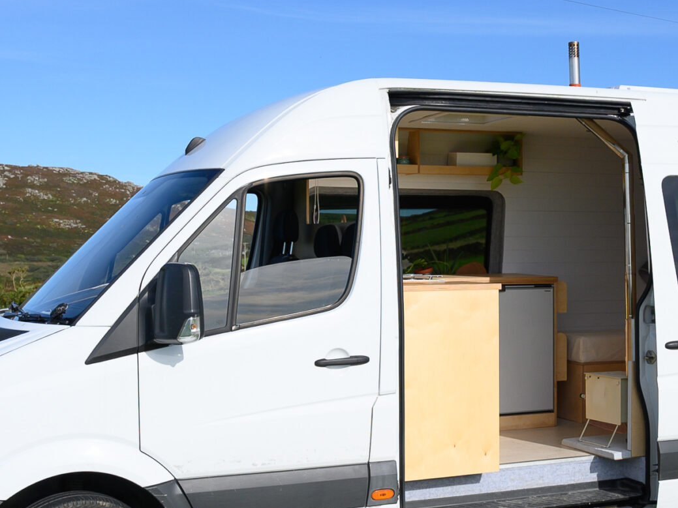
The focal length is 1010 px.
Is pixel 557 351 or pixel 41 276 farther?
pixel 41 276

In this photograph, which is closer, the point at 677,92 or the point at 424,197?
the point at 677,92

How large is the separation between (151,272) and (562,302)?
13.0 ft

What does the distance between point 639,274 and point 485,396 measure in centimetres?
109

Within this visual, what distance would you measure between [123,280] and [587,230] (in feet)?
15.0

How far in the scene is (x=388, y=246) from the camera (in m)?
4.91

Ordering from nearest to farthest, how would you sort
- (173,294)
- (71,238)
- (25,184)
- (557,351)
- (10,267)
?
1. (173,294)
2. (557,351)
3. (10,267)
4. (71,238)
5. (25,184)

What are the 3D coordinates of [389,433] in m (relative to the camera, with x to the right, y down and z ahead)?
(0.25, 0.86, 4.83)

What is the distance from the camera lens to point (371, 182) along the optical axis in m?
4.99

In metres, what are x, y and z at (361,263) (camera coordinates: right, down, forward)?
(0.12, 0.05, 4.88)

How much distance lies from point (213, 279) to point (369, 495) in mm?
1249

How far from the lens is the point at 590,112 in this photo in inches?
212

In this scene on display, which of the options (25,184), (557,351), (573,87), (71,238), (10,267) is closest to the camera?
(573,87)

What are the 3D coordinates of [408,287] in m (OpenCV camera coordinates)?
(0.38, 0.18, 5.46)

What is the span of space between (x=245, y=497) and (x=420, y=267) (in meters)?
3.32

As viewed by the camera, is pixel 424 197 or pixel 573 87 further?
pixel 424 197

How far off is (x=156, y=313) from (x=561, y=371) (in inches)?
158

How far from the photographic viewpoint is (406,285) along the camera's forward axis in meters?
5.59

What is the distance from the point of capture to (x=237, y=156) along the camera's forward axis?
491 centimetres

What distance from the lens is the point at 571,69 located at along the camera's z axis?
20.0 feet

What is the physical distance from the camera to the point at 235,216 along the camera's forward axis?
4802mm

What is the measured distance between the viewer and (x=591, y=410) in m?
6.55

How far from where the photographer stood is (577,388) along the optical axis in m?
7.47
